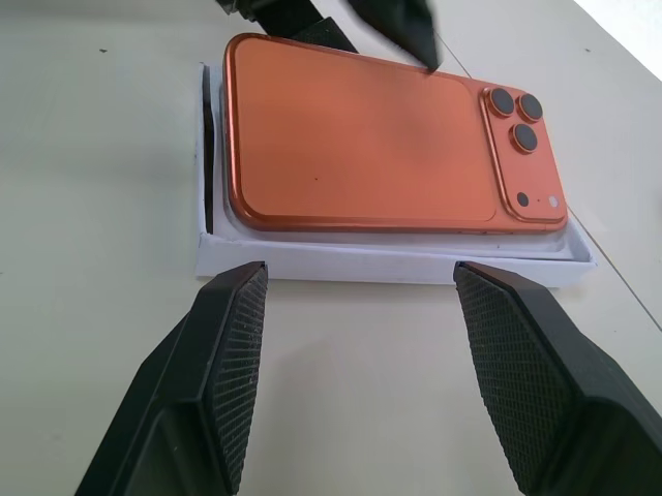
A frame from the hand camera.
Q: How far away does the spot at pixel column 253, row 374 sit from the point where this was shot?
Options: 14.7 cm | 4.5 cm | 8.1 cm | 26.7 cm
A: 8.1 cm
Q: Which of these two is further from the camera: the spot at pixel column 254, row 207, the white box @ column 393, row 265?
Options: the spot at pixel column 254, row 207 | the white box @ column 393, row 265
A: the white box @ column 393, row 265
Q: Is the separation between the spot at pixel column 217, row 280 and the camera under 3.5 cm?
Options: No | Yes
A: No
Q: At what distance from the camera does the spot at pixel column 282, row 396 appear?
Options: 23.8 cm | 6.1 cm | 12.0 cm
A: 12.0 cm
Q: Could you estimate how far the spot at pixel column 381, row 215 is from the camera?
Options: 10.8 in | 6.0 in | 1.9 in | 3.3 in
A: 6.0 in
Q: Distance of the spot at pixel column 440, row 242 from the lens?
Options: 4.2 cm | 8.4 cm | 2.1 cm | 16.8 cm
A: 16.8 cm
